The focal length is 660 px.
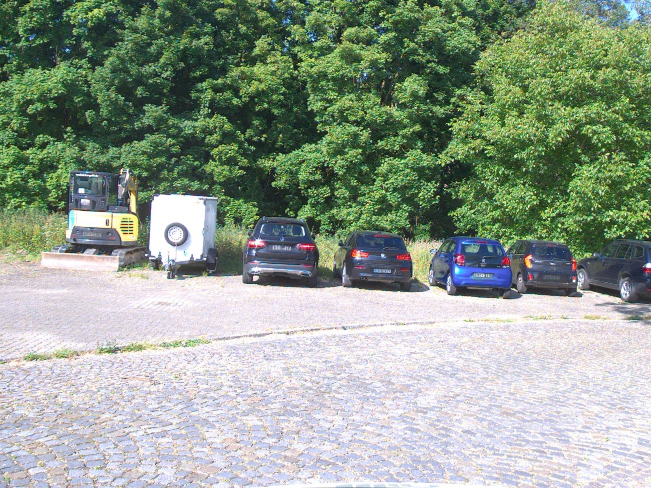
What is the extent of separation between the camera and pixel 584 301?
16.0 meters

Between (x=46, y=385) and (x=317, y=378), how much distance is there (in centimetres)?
250

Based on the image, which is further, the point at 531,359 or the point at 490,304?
the point at 490,304

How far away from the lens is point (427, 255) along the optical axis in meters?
21.6

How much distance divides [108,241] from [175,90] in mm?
15838

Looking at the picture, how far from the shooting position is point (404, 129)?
28.8 m

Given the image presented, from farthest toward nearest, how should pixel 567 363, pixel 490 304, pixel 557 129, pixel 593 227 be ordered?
1. pixel 593 227
2. pixel 557 129
3. pixel 490 304
4. pixel 567 363

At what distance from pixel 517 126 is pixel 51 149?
18.8m

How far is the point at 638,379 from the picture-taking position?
7534 millimetres

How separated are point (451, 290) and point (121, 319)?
30.9 feet

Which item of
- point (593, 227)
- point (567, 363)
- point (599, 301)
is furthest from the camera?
point (593, 227)

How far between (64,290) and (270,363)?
7.51 meters

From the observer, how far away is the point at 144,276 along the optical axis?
16138 mm

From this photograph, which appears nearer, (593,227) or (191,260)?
(191,260)

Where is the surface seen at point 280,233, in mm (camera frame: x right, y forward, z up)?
(-1088, 15801, 238)

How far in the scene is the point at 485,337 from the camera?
9.94m

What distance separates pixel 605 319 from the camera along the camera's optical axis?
13433 millimetres

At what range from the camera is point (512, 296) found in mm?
16912

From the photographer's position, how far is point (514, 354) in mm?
8637

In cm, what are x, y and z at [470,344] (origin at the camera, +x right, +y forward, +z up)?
(206, 925, -136)

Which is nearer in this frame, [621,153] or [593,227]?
[621,153]

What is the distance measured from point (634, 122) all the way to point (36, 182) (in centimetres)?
2342

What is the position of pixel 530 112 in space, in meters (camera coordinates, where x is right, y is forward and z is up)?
(7.84, 24.80, 4.78)
